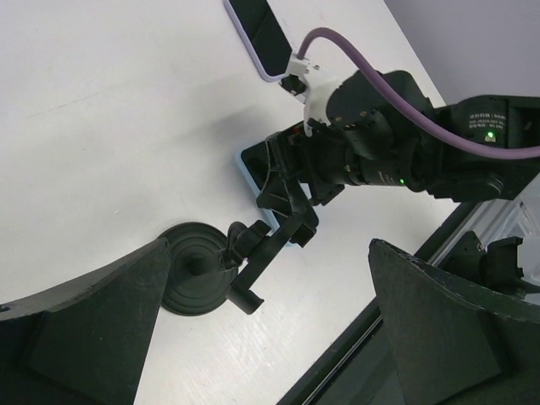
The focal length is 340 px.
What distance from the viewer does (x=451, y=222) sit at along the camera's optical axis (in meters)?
0.639

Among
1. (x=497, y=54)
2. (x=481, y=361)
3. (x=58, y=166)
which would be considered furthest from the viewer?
(x=497, y=54)

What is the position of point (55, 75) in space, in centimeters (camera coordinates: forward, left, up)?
(39.3, 25.2, 14.9)

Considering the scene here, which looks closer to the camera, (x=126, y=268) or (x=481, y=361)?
(x=481, y=361)

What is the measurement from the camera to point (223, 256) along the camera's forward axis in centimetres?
27.6

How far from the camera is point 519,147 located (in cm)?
25.8

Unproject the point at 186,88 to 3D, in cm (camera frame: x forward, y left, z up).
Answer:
(46.2, 11.5, 15.7)

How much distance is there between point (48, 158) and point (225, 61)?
0.896ft

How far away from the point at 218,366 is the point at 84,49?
0.422 meters

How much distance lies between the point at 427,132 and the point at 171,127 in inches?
12.40

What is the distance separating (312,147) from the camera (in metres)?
0.365

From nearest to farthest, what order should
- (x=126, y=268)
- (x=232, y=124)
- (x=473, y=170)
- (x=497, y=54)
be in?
1. (x=126, y=268)
2. (x=473, y=170)
3. (x=232, y=124)
4. (x=497, y=54)

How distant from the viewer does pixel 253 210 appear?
1.523 ft

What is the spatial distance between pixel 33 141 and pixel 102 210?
0.339 feet

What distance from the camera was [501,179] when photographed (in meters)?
0.264

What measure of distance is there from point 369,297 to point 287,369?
17.1 centimetres

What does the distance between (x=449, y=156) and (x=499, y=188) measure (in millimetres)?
45

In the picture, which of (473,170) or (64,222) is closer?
(473,170)

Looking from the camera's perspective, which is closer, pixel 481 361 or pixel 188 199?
pixel 481 361

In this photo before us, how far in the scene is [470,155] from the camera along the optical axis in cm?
26.0

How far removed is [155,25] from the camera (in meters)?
0.463

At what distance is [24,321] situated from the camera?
63mm

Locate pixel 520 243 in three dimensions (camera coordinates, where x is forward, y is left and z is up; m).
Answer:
(0.487, -0.372, -0.061)
